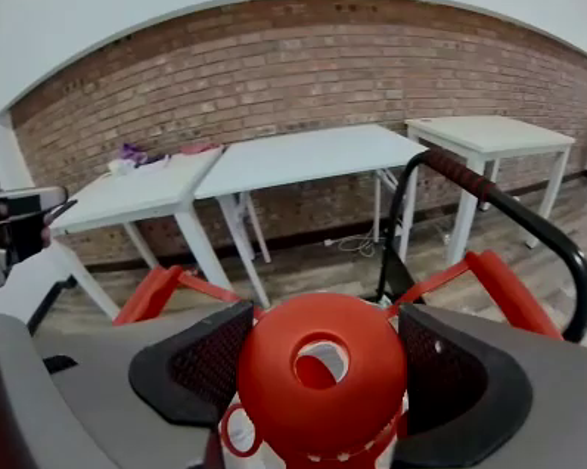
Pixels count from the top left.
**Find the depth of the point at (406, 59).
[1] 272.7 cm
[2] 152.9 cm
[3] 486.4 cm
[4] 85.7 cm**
[4]

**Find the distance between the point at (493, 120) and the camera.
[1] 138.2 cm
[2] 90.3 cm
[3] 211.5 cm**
[2]

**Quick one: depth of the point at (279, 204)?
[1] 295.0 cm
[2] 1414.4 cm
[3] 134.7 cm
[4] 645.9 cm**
[3]

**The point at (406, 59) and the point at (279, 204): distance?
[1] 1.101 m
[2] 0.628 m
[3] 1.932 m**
[1]

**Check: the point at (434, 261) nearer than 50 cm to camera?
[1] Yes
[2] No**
[2]

